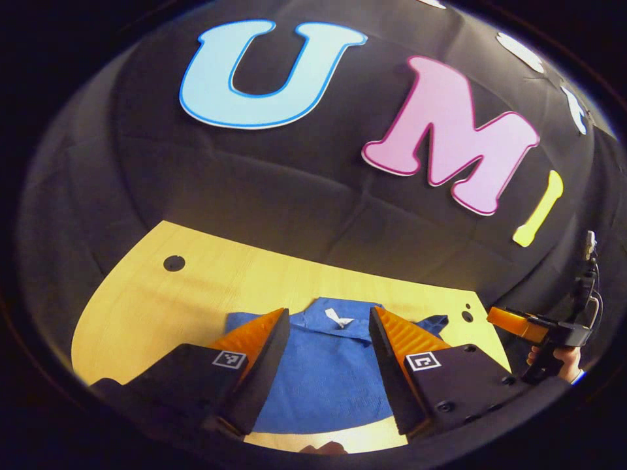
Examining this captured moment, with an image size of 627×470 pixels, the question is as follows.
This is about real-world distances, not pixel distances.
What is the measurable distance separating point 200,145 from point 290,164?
0.699 ft

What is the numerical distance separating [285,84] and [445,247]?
58.2 centimetres

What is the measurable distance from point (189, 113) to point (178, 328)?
1.646ft

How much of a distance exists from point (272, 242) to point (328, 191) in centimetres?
22.3

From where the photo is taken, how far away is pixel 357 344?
0.371m

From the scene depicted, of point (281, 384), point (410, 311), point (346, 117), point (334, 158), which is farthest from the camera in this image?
point (410, 311)

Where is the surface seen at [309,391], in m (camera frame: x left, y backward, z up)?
(0.014, -0.267, -0.311)

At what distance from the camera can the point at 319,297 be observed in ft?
1.537

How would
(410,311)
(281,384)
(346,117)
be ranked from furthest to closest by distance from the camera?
(410,311), (346,117), (281,384)

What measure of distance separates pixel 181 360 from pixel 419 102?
0.475 m

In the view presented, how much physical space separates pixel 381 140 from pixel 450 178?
0.179m

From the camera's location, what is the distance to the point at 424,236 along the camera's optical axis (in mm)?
475

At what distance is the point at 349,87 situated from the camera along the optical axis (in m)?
0.280

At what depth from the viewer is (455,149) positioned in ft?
1.045

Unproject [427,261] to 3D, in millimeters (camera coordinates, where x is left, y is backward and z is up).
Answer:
(-327, -534, -86)

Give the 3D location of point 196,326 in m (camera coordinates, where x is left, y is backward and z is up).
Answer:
(0.239, -0.333, -0.202)

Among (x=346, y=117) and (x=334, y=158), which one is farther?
(x=334, y=158)

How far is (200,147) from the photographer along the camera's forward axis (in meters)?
0.376

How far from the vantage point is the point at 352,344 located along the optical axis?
370mm

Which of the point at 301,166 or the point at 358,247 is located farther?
the point at 358,247

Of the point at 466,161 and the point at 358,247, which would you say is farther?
the point at 358,247

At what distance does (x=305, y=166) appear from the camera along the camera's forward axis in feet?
1.303

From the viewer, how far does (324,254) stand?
1.836 feet
